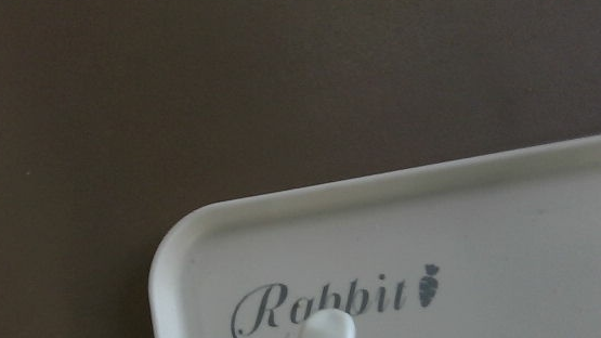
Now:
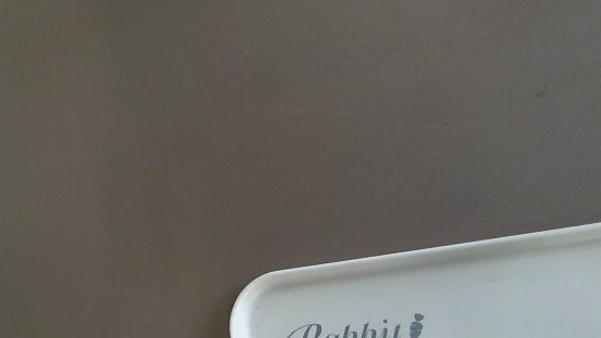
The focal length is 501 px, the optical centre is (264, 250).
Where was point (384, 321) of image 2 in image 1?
[381, 276]
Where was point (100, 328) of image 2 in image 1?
out of view
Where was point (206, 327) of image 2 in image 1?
[115, 295]
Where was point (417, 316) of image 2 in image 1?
[429, 269]
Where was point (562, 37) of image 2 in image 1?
out of view
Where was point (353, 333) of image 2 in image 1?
[335, 295]
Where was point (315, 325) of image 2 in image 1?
[278, 286]
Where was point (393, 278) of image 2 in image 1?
[393, 212]
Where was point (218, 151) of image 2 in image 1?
[132, 34]
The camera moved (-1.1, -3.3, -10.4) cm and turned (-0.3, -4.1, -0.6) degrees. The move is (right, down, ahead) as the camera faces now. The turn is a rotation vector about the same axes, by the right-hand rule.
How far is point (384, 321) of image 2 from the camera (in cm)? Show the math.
In image 1: (381, 276)
Lens distortion: small
With the camera's turn undone = (381, 276) rotated by (0.3, 4.1, 0.6) degrees = (419, 275)
Disparity in y = 275 − 321 = -46 px
Pixels from centre = 275 − 250 = 25 px
Depth = (focal length × move down − pixels from centre × move ahead) / disparity = (501 × (-3.3) − 25 × (-10.4)) / (-46) = (-1653.3 − (-260)) / (-46) = -1393.3 / (-46) = 30.3 cm
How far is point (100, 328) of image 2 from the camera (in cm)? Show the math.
In image 1: out of view, so can't triangulate
Estimated depth ≈ 34.4 cm
